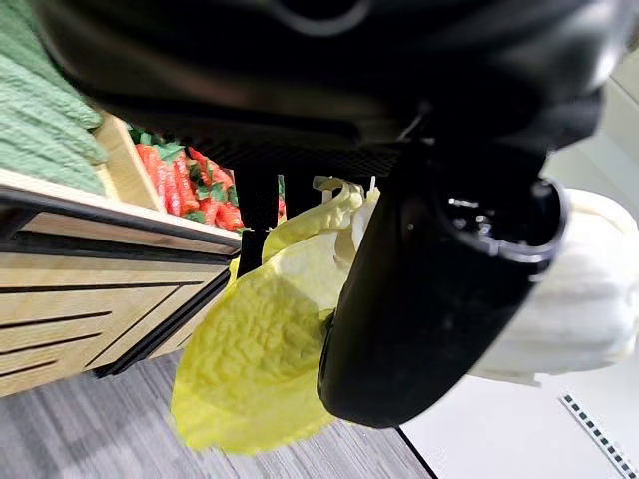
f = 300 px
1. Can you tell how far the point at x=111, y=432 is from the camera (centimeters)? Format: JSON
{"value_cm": 81.6}
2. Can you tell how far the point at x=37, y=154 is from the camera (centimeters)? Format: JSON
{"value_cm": 31.9}
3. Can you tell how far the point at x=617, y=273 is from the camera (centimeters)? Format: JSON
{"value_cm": 9.2}
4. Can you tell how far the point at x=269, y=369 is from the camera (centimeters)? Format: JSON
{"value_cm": 10.6}
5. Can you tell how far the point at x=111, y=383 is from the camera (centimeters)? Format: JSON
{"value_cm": 89.4}
